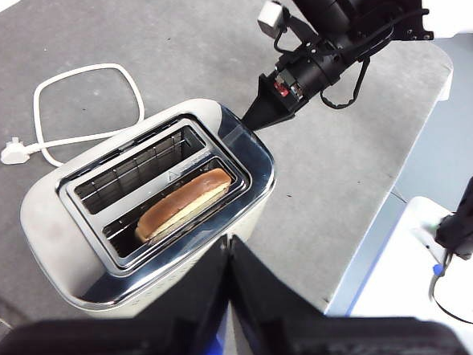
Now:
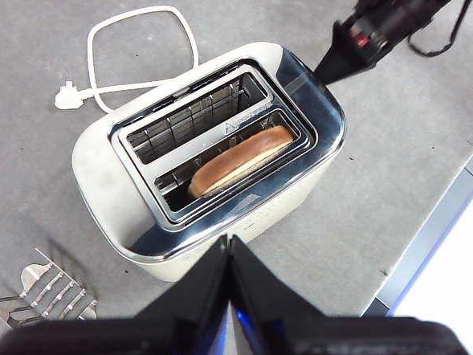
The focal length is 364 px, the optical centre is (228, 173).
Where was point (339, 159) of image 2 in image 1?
[278, 197]
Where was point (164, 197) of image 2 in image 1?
[112, 244]
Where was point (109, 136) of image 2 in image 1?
[57, 190]
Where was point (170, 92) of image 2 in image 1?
[116, 146]
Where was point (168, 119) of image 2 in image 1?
[114, 170]
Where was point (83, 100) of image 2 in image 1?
[30, 155]
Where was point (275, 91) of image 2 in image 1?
[212, 140]
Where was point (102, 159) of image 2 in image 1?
[50, 212]
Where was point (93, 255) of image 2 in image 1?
[42, 309]
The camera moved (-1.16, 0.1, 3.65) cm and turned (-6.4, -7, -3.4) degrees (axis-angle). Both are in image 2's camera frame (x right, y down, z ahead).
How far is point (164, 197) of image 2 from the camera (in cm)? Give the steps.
In image 1: (112, 244)
Lens distortion: small
With the camera's turn undone = (112, 244) rotated by (6.4, 7, 3.4) degrees = (158, 196)
Shift in x = 158 - 164 = -6 px, too small to triangulate
Estimated depth ≈ 32.5 cm
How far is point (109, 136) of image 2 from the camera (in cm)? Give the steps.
In image 1: (57, 190)
Lens distortion: small
With the camera's turn undone = (57, 190) rotated by (6.4, 7, 3.4) degrees = (109, 141)
Shift in y = 141 - 136 = 5 px, too small to triangulate
Estimated depth ≈ 33.9 cm
